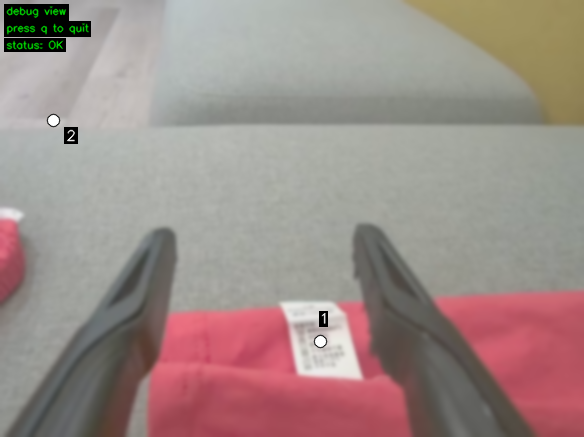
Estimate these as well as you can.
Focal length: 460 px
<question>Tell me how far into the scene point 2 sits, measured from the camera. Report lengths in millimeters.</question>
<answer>1145 mm</answer>
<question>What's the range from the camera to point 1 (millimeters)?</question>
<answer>192 mm</answer>
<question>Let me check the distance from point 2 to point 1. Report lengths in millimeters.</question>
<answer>1189 mm</answer>
